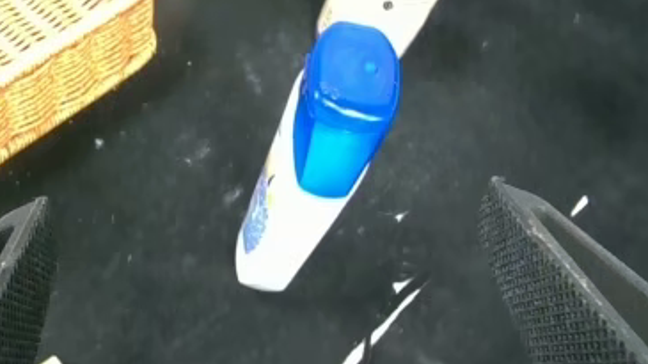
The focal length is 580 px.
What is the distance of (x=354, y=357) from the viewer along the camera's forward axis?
1.061 ft

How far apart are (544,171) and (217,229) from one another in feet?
0.762

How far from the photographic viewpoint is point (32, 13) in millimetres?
364

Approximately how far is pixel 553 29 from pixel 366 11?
19.2 cm

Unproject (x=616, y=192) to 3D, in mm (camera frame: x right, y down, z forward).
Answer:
(197, 9, 435)

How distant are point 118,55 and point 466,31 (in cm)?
26.6

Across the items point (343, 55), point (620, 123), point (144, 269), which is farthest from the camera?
point (620, 123)

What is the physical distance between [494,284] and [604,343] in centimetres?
28.9

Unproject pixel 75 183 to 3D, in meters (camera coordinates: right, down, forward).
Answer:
(-0.147, 0.000, 0.322)

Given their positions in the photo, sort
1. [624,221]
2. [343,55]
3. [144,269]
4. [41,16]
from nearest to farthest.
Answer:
[343,55], [144,269], [41,16], [624,221]

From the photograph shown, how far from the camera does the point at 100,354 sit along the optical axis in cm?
28.2

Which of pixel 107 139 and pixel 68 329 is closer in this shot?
pixel 68 329

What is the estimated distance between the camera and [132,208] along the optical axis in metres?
0.326

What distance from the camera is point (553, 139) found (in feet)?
1.453

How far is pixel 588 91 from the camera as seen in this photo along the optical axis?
18.68 inches

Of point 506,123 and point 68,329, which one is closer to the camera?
point 68,329

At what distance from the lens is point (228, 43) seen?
403 mm

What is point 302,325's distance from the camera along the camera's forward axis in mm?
323

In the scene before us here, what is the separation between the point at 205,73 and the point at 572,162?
0.861 ft

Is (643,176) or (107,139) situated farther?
(643,176)

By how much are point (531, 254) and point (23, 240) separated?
0.092 meters

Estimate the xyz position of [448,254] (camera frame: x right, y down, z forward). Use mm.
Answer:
(75, 46, 373)

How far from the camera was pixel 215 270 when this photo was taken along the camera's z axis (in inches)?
12.71
